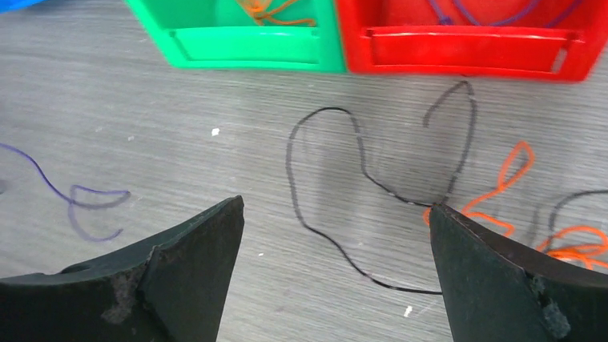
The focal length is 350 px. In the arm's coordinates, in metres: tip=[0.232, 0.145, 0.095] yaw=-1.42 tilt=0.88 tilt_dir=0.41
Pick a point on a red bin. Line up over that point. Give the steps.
Red bin: pixel (543, 46)
Spot straight below the gripper: (374, 189)
Gap right in the picture: about 0.088 m
Gap up in the picture: about 0.074 m
Picture right, in the arm's axes = (cos(yaw), sin(yaw)) = (cos(-1.42), sin(-1.42)) = (0.150, -0.989)
Picture up, in the arm's axes = (-sin(yaw), cos(yaw)) = (0.989, 0.150)
Move = gap right * picture right + gap up * picture up = 0.088 * (0.150, -0.989) + 0.074 * (0.989, 0.150) = (0.086, -0.076) m
New position = tip + move = (0.232, 0.145) + (0.086, -0.076) = (0.318, 0.069) m
Distance to move = sqrt(0.086^2 + (-0.076)^2) = 0.115 m
Lined up already (within 0.02 m)? 0.115 >= 0.02, so no
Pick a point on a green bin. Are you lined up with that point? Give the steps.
Green bin: pixel (208, 37)
Spot straight below the gripper: (374, 189)
Gap right in the picture: about -0.089 m
Gap up in the picture: about 0.091 m
Picture right, in the arm's axes = (cos(yaw), sin(yaw)) = (cos(-1.42), sin(-1.42)) = (0.150, -0.989)
Picture up, in the arm's axes = (-sin(yaw), cos(yaw)) = (0.989, 0.150)
Move = gap right * picture right + gap up * picture up = -0.089 * (0.150, -0.989) + 0.091 * (0.989, 0.150) = (0.077, 0.102) m
New position = tip + move = (0.232, 0.145) + (0.077, 0.102) = (0.309, 0.247) m
Distance to move = sqrt(0.077^2 + 0.102^2) = 0.128 m
Lined up (within 0.02 m)? 0.128 >= 0.02, so no
